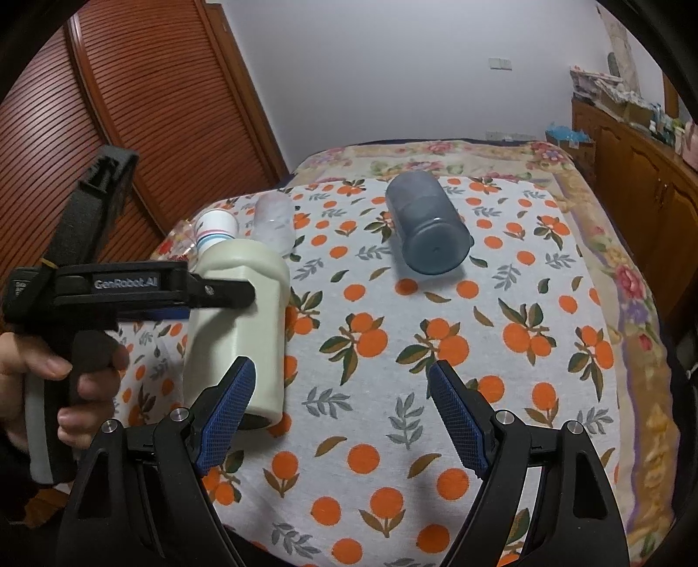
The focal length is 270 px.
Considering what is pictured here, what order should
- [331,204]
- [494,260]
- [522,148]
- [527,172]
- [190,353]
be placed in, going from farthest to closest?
1. [522,148]
2. [527,172]
3. [331,204]
4. [494,260]
5. [190,353]

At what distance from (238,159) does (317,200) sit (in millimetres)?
974

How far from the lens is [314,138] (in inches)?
83.46

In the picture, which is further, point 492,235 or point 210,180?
point 210,180

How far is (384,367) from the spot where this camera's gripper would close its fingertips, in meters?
0.076

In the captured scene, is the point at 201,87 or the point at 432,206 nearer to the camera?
the point at 432,206

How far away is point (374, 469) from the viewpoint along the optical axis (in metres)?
0.144

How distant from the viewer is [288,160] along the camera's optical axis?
2351 mm

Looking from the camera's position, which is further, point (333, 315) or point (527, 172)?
point (527, 172)

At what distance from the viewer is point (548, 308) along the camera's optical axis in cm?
18.3

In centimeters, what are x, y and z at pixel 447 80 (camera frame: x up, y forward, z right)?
(150.9, 140.0, 76.3)

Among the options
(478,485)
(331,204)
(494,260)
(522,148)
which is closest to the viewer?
(478,485)

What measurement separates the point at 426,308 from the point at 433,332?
0.081ft

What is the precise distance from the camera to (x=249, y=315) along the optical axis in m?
0.176

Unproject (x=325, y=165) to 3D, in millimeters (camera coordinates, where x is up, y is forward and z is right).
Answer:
(596, 1203, -81)

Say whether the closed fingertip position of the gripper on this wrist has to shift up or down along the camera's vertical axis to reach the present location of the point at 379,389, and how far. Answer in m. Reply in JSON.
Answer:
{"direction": "down", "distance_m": 0.036}

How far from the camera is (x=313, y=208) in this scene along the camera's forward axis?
1.281ft

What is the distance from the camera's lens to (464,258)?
227 millimetres

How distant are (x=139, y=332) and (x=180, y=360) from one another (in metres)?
0.128

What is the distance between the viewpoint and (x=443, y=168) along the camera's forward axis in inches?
37.66

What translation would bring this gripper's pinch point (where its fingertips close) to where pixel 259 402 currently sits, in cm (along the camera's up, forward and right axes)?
(-3.0, 1.4, -5.0)

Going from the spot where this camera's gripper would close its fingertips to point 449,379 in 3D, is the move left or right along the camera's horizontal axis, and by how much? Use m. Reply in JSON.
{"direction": "right", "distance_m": 0.041}

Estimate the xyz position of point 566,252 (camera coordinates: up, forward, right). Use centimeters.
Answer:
(4.0, 21.2, 24.1)

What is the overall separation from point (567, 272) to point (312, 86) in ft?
7.478

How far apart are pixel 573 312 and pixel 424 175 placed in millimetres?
201

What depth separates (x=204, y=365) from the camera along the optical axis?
0.150 meters

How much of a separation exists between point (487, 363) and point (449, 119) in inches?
83.42
